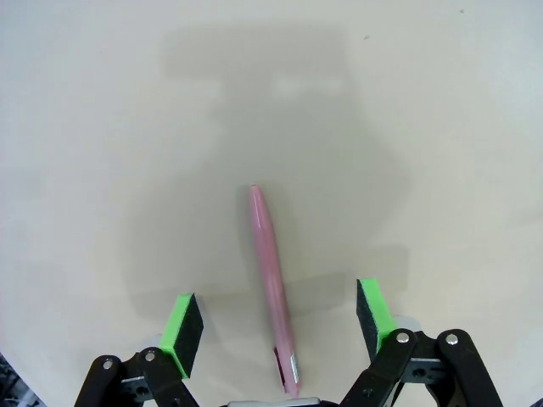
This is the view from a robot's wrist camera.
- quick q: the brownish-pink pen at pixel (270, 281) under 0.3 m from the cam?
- Yes
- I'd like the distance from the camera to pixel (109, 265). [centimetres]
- The z-distance from the camera to pixel (109, 265) is 15.2 cm.
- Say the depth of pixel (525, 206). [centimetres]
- The distance between the lens and pixel (525, 206) is 14.2 cm.
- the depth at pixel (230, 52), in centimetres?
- Pixel (230, 52) lies at roughly 11.8 cm from the camera.
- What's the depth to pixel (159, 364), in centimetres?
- Pixel (159, 364) lies at roughly 9.3 cm from the camera.
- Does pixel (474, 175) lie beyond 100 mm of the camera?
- Yes
